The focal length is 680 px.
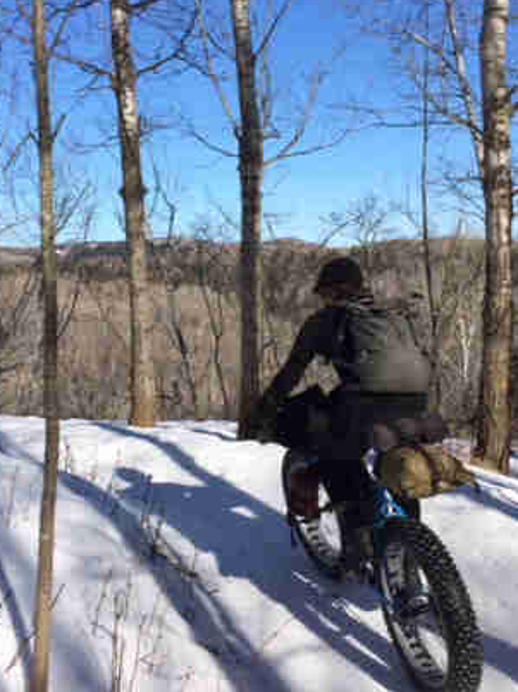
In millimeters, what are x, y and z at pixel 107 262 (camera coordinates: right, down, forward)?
(-3576, -1978, 15904)

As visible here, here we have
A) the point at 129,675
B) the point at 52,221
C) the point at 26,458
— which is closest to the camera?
the point at 52,221

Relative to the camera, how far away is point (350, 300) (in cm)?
333

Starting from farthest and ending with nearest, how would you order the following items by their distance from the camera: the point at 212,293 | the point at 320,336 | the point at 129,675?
the point at 212,293 → the point at 320,336 → the point at 129,675

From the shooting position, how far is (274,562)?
4.24m

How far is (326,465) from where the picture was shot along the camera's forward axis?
144 inches

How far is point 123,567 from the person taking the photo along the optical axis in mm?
3641

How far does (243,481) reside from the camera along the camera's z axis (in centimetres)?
550

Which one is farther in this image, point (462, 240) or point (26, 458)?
point (462, 240)

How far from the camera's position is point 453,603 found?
2730 millimetres

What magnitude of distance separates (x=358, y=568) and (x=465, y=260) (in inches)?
539

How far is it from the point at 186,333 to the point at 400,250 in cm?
1041

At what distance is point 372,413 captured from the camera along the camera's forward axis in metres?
3.25

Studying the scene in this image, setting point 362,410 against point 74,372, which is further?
point 74,372

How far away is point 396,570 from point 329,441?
2.23 feet

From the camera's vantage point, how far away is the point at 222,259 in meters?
15.4

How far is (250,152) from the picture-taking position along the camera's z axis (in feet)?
23.6

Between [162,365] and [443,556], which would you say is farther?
[162,365]

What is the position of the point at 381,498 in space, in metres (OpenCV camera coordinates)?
(0.56, 0.70, 3.20)

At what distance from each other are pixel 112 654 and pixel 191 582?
94cm

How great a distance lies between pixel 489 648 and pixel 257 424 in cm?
154

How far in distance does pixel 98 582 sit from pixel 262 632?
85cm

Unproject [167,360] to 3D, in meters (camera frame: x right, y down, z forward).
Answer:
(-2.79, 0.43, 20.74)
